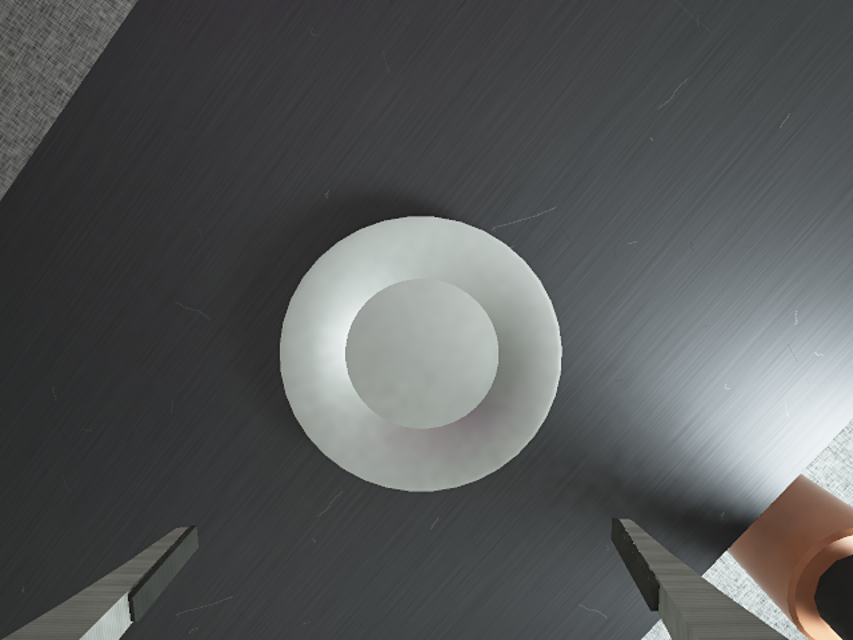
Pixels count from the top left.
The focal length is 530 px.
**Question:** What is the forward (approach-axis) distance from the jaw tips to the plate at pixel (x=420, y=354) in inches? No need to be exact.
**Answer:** 9 inches

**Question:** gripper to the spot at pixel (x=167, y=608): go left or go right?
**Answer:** left

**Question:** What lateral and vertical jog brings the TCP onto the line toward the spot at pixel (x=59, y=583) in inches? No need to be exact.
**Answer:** 10 inches left, 6 inches down

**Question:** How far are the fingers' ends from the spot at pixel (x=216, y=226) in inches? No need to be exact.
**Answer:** 10 inches

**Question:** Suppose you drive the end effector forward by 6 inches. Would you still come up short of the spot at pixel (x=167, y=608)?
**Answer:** yes

